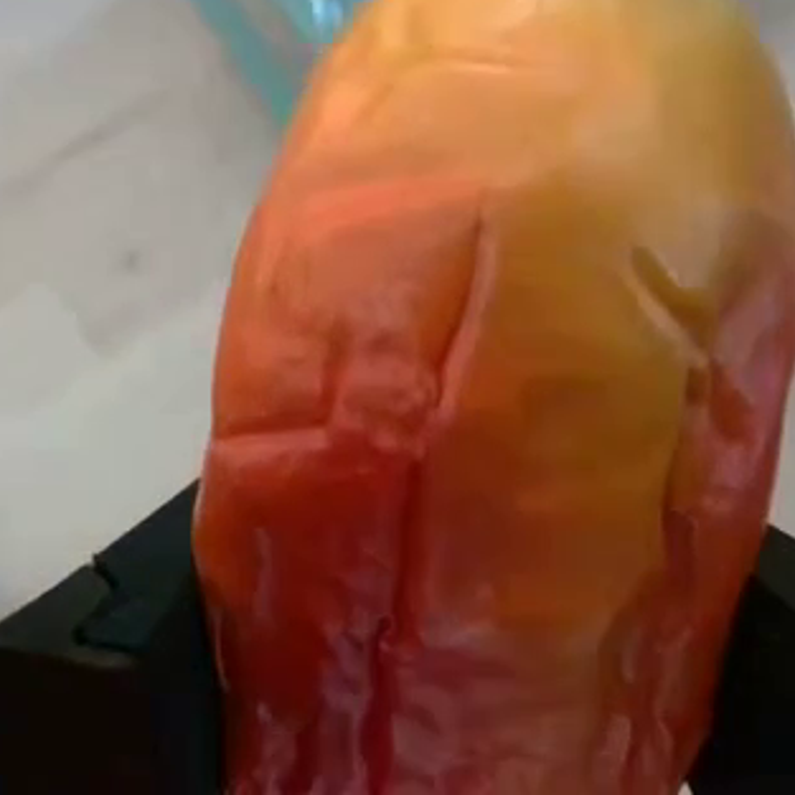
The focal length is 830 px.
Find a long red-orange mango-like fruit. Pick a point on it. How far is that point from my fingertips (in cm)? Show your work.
Where the fingertips would meet: at (435, 490), depth: about 11.0 cm
Long red-orange mango-like fruit: at (519, 364), depth: about 6.3 cm
Forward = object depth - fingertip depth = 6.3 - 11.0 = -4.7 cm
Right of the fingertips: about 0.2 cm
Down from the fingertips: about -1.8 cm
Total distance = sqrt(forward^2 + right^2 + down^2) = sqrt((-4.7)^2 + 0.2^2 + (-1.8)^2) = 5.0 cm
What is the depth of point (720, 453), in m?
0.067
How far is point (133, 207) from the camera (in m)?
0.373
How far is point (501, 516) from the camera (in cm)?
6.4
